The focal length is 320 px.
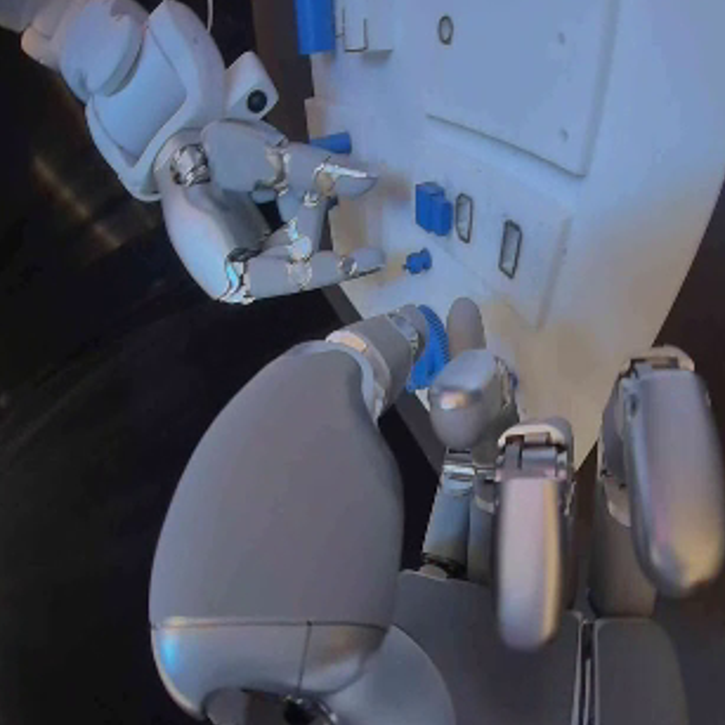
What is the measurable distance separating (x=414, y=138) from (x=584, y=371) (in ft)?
0.547

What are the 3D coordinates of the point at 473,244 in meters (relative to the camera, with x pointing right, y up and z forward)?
(0.064, 0.057, 0.174)

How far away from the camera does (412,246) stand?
0.253m

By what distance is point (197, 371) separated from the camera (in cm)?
90.2

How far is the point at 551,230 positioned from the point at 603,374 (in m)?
0.061

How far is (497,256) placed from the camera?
0.159 meters

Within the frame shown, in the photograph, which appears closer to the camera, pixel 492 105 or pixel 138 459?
pixel 492 105

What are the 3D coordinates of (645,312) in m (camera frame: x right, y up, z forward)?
(0.113, 0.019, 0.094)

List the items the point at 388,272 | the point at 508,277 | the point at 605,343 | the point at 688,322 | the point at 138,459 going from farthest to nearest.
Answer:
the point at 138,459 > the point at 388,272 > the point at 508,277 > the point at 605,343 > the point at 688,322

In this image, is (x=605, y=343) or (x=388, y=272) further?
(x=388, y=272)

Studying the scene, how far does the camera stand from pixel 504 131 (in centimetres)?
12.6

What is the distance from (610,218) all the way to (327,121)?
0.980 ft

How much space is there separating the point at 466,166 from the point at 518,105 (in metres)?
0.047

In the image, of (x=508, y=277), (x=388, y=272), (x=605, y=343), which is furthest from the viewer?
(x=388, y=272)

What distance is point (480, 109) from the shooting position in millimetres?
134

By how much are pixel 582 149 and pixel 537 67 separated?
3.5 centimetres

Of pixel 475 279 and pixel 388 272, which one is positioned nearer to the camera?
pixel 475 279

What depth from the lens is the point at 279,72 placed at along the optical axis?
0.461 meters

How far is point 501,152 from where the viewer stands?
0.139 metres

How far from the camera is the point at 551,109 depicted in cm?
10.0

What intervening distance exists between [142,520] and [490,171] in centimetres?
85.7

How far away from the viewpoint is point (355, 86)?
25.3 cm

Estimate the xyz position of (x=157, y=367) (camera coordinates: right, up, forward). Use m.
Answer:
(-0.680, -0.003, 0.937)
